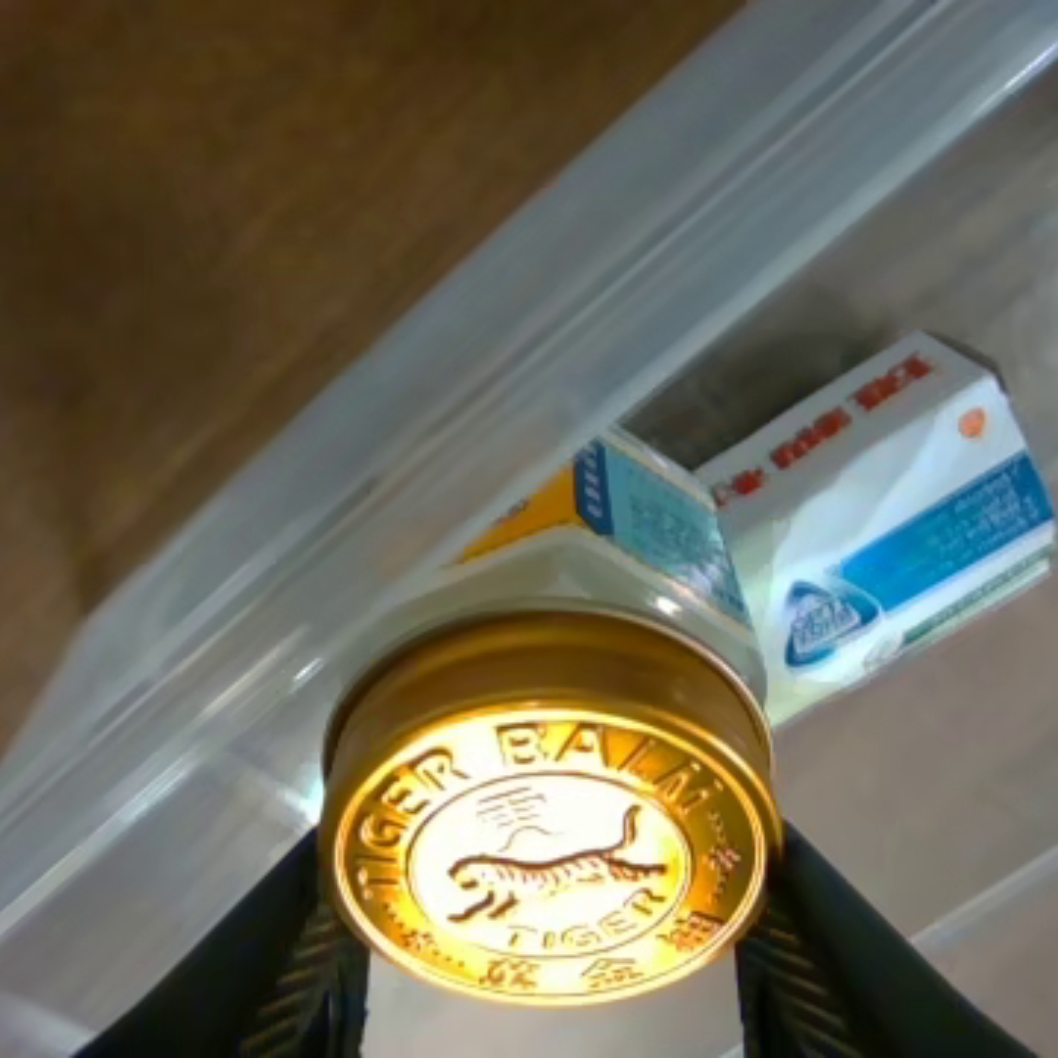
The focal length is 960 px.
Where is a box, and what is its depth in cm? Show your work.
Location: (883, 495)
Edges: (801, 403), (934, 639)
Apparent size = √((934 - 801)² + (639 - 403)²) = 271 px
Real size ≈ 4.8 cm
Distance = focal length × real size / apparent size = 960 × 4.8 / 271 = 17.0 cm
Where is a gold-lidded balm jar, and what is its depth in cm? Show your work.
Location: (548, 833)
Edges: (326, 754), (755, 699)
Apparent size = √((755 - 326)² + (754 - 699)²) = 433 px
Real size ≈ 3.8 cm
Distance = focal length × real size / apparent size = 960 × 3.8 / 433 = 8.4 cm
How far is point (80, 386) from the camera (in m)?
0.166
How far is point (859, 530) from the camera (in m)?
0.157
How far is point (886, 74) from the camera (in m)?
0.158
